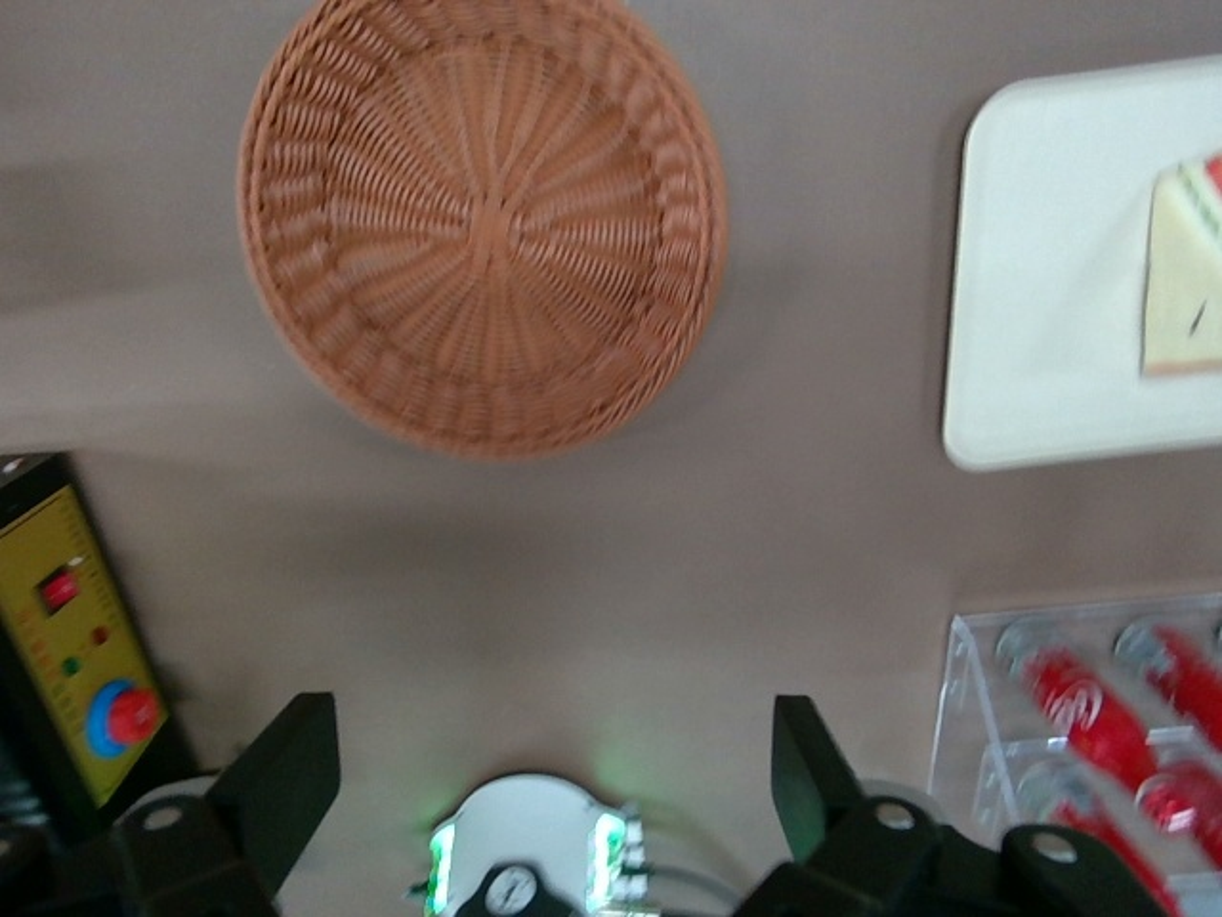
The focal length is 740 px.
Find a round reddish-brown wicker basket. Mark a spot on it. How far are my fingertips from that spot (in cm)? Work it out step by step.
Where the fingertips would meet: pixel (561, 706), depth ≈ 16.3 cm
Round reddish-brown wicker basket: pixel (482, 191), depth ≈ 47.7 cm
Forward = object depth − fingertip depth = 47.7 − 16.3 = 31.4 cm
Right of the fingertips ≈ -7.4 cm
Down from the fingertips ≈ -23.1 cm
Total distance = √(forward² + right² + down²) = √(31.4² + (-7.4)² + (-23.1)²) = 39.7 cm
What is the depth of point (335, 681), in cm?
65.9
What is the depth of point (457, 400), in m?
0.520
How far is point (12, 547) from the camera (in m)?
0.500
